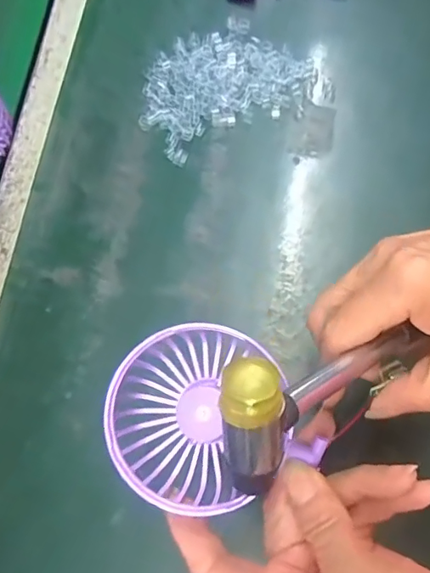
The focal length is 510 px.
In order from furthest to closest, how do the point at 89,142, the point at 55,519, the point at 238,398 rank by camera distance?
the point at 89,142 > the point at 55,519 > the point at 238,398

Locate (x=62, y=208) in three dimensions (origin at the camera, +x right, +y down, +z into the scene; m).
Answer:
(-0.112, -0.057, 0.395)

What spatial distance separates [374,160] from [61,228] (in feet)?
0.784

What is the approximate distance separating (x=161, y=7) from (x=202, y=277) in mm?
242

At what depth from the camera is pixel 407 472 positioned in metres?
0.218

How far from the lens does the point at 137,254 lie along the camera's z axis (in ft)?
1.244

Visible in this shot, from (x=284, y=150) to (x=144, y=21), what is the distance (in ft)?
0.545

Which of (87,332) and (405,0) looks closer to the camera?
(87,332)

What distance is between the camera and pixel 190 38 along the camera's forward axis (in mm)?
422

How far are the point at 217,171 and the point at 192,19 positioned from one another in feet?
0.466

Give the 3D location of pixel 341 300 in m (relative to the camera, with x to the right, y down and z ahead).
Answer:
(0.062, 0.008, 0.242)

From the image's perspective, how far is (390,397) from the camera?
235mm

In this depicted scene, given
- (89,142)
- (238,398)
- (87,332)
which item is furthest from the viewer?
(89,142)

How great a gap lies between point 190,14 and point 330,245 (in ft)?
0.766

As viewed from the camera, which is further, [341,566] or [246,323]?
[246,323]

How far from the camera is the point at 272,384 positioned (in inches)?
7.25

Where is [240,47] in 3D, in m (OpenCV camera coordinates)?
(0.022, -0.189, 0.415)

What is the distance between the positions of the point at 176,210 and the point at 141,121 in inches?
3.15

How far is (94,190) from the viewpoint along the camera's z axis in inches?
15.66

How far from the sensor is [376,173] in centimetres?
37.4

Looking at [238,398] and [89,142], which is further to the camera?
[89,142]

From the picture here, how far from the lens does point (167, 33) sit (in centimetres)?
43.0

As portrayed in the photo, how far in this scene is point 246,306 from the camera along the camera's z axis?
0.356 meters
